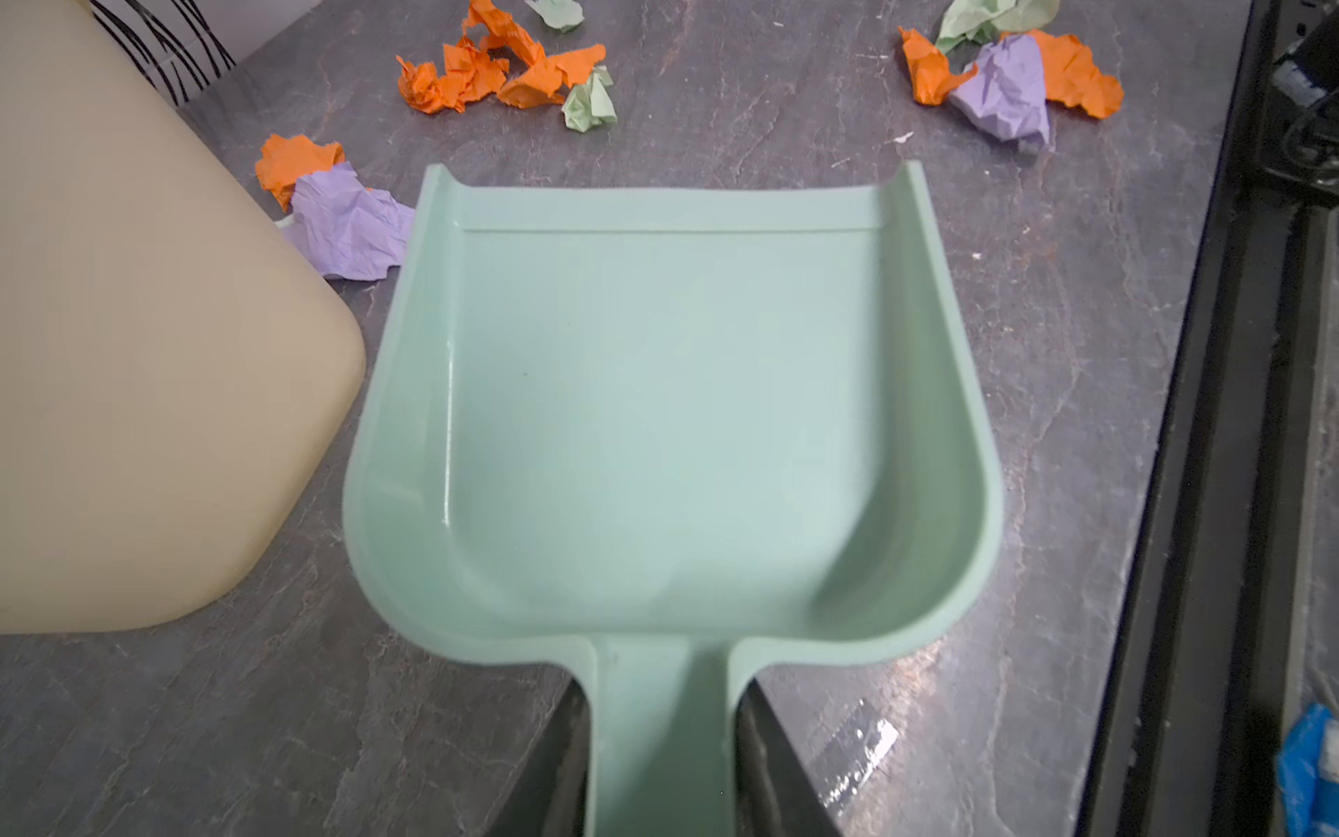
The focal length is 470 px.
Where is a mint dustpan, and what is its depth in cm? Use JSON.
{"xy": [671, 483], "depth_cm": 12.6}
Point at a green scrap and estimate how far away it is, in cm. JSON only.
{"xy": [588, 109], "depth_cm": 33.6}
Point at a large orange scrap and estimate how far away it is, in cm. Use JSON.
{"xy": [476, 74], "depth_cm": 36.7}
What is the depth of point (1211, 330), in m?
0.265
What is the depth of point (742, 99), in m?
0.353
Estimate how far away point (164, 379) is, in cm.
16.6
